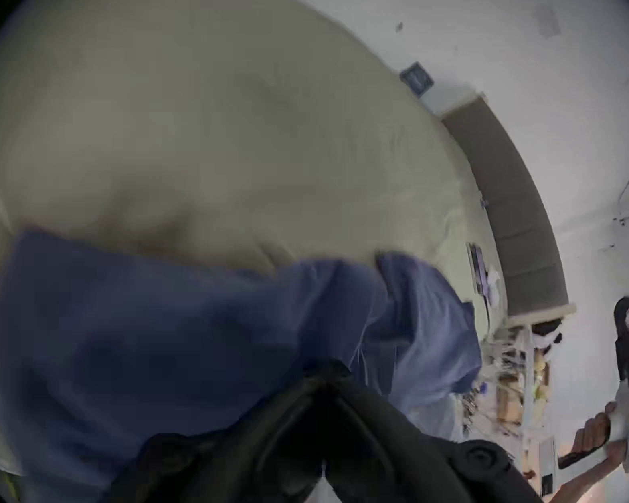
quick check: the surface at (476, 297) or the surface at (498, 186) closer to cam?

surface at (476, 297)

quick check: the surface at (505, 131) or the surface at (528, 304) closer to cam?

surface at (528, 304)

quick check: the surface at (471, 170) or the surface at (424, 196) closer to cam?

surface at (424, 196)

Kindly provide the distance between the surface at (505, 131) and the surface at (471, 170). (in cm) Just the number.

30.2

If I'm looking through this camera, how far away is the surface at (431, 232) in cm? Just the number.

33.1

